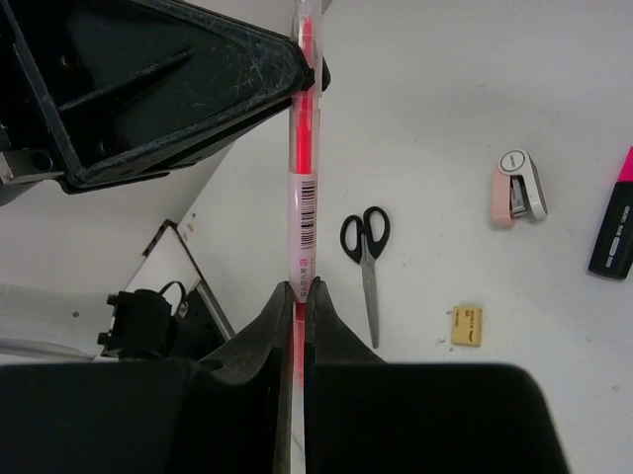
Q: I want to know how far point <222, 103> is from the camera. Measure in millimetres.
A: 118
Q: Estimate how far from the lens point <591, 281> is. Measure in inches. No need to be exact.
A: 12
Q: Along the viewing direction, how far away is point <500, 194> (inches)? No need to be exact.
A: 13
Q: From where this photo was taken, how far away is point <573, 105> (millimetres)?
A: 352
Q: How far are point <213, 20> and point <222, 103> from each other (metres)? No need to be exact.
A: 0.02
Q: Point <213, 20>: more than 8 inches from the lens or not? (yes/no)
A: No
